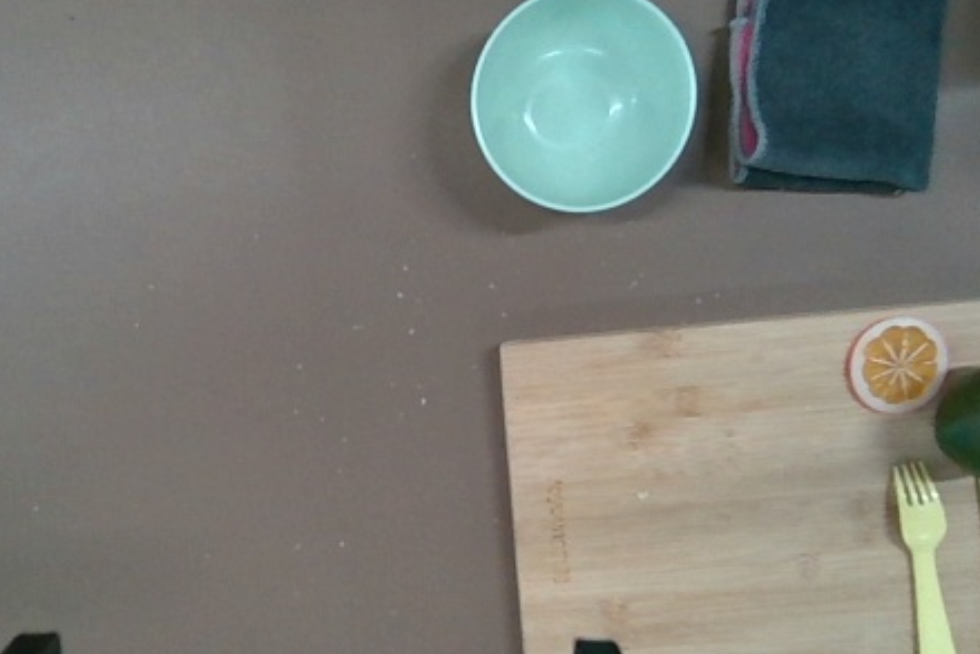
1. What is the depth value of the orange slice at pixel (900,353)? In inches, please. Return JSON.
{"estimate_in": 19.8}
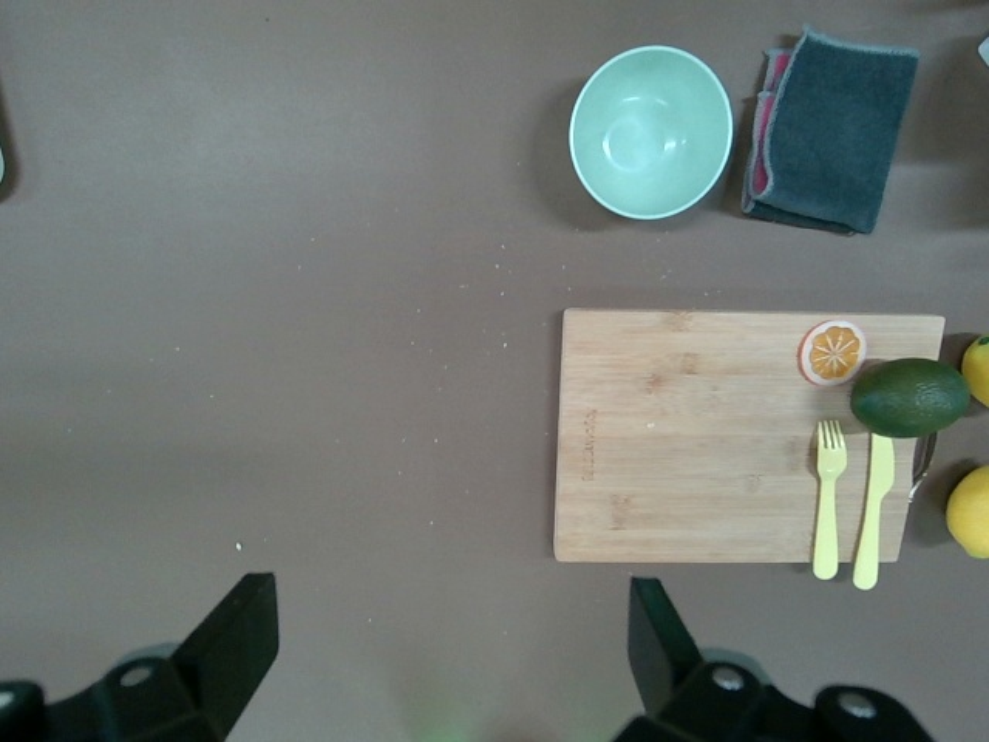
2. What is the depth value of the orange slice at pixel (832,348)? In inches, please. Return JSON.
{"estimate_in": 20.0}
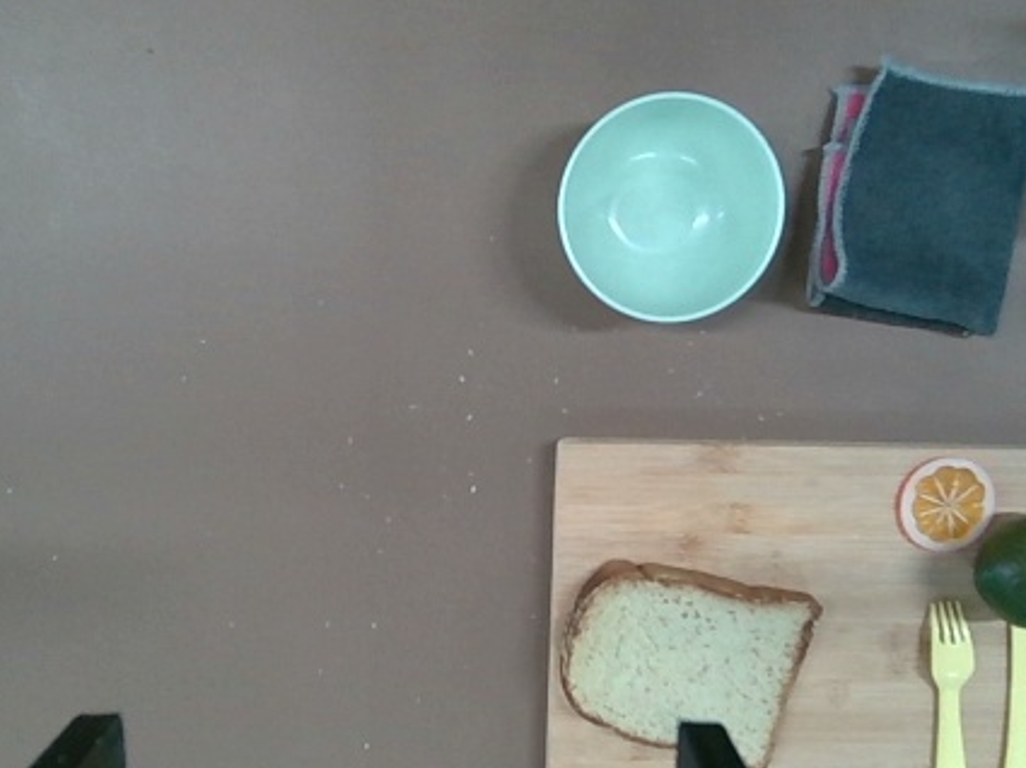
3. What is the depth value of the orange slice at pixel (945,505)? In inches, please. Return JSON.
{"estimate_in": 21.7}
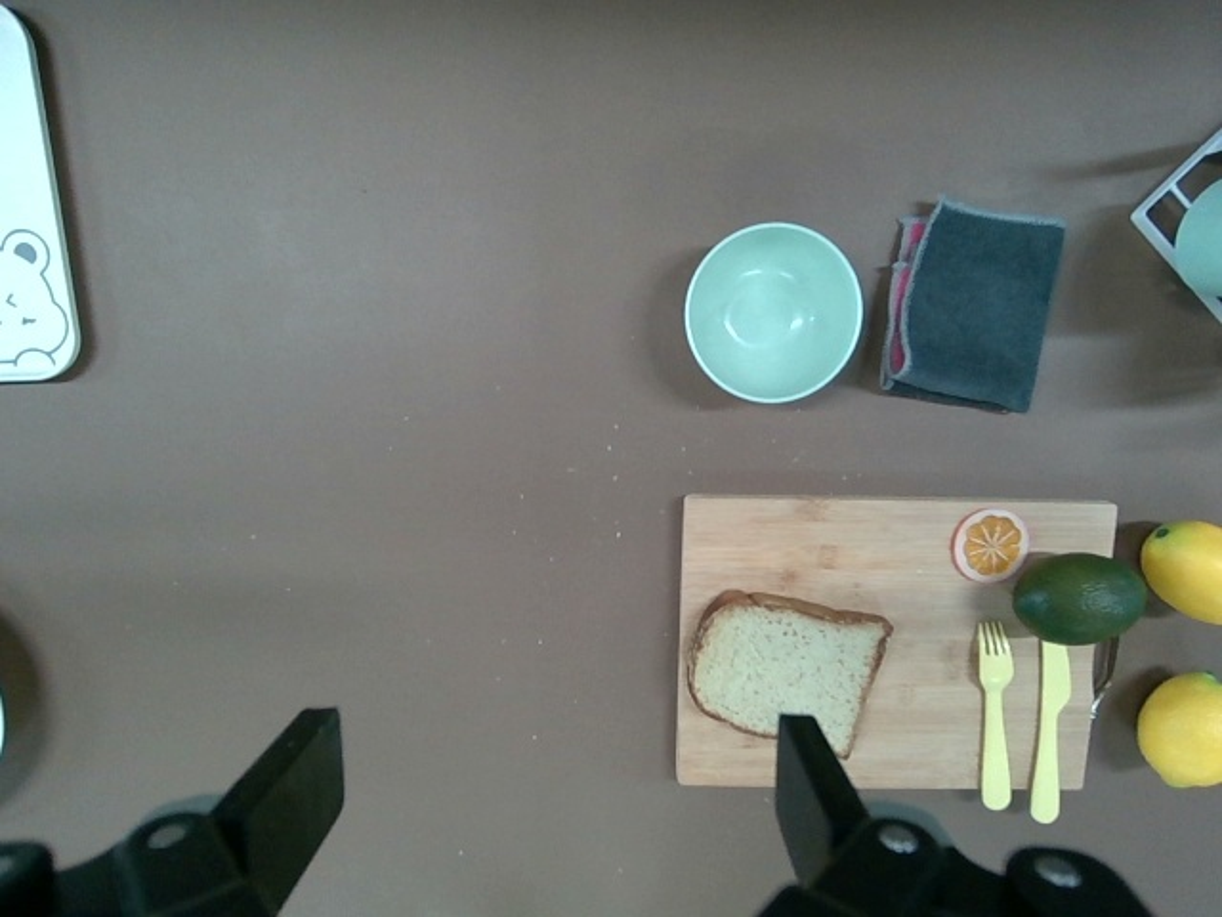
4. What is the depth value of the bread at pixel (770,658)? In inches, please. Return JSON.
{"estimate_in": 21.9}
